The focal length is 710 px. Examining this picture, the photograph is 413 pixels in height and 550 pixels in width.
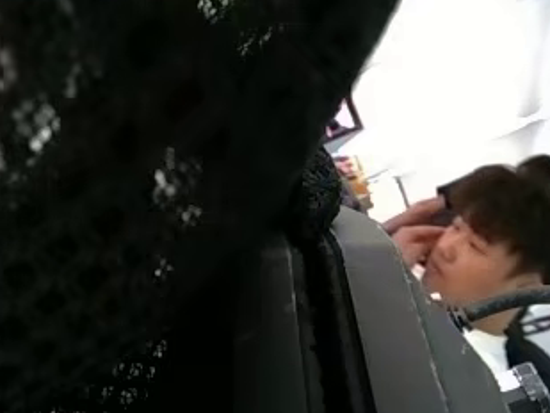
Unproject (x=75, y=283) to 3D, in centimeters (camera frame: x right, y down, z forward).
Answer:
(-1.9, 0.7, 6.6)

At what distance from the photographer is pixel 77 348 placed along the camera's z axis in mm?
75

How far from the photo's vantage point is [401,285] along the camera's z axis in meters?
0.072

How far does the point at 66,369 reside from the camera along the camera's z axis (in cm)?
7.8

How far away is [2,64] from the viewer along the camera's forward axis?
2.41 inches

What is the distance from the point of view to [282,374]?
0.204ft

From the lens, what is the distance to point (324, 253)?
0.074 metres

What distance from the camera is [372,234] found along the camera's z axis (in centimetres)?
7.9

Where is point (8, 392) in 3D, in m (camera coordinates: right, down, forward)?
(-0.030, 0.021, 0.077)

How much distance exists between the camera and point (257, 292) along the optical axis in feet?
0.228
